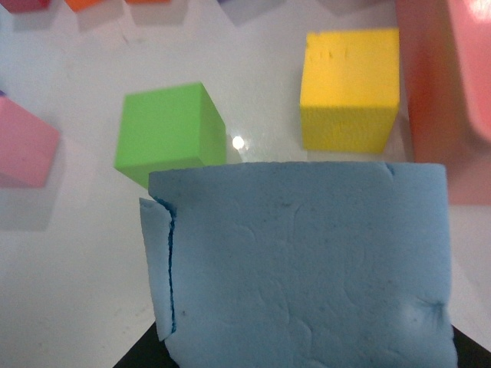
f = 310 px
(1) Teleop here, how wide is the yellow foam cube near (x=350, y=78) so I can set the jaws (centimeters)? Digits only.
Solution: 5.8
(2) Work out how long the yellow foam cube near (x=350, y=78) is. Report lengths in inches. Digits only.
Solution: 3.3
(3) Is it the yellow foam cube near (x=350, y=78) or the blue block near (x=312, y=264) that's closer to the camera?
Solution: blue block
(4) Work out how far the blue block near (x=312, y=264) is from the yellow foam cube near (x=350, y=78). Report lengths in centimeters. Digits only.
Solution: 16.4
